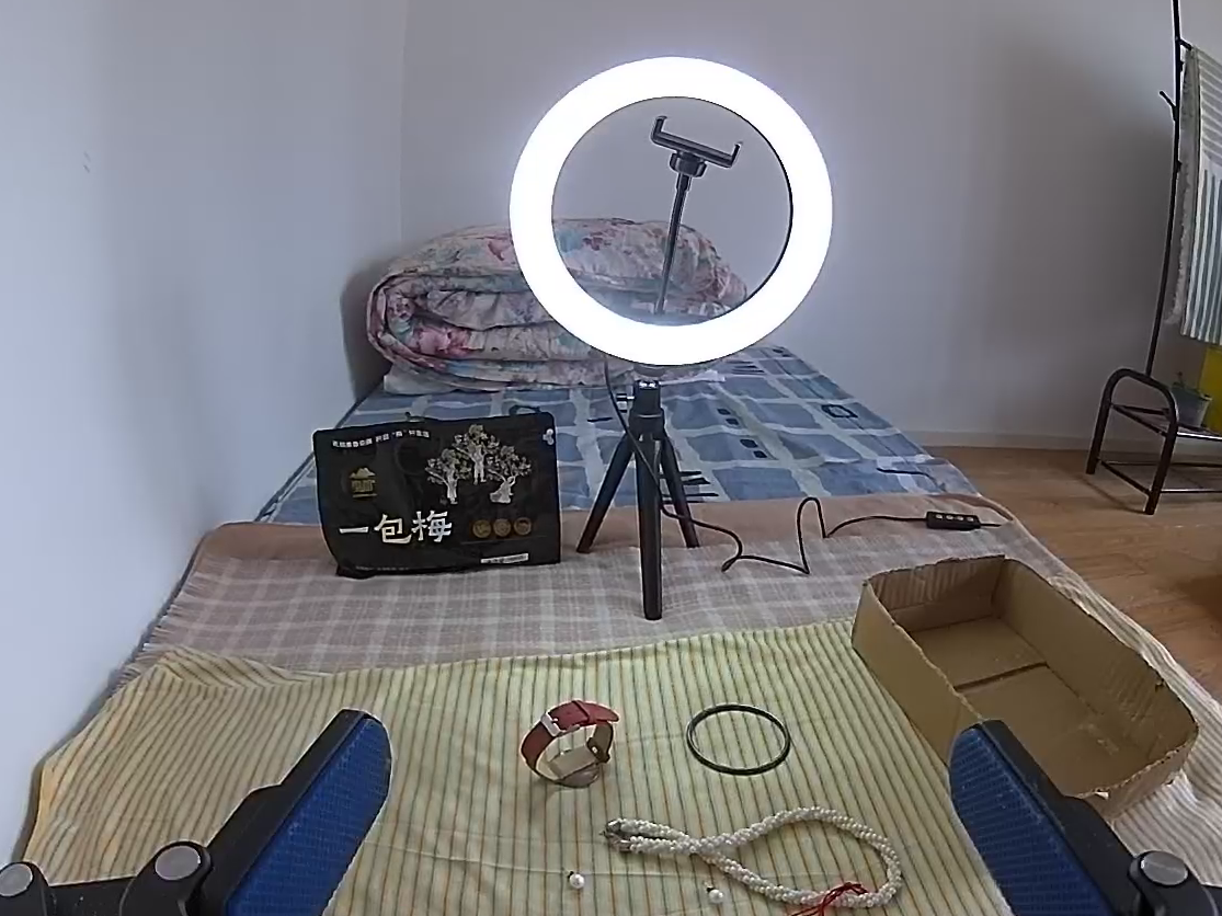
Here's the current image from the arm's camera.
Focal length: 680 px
Query: If the black snack bag @ 415,496 swapped spots with whatever lies at the centre of the frame, would the centre item head left or right?
Result: Left.
Query: Would the red-strapped watch overhang the gripper less than the black snack bag @ 415,496 does?
Result: Yes.
Query: Which would you need a smaller bag to carry, the red-strapped watch or the black snack bag @ 415,496?
Result: The red-strapped watch.
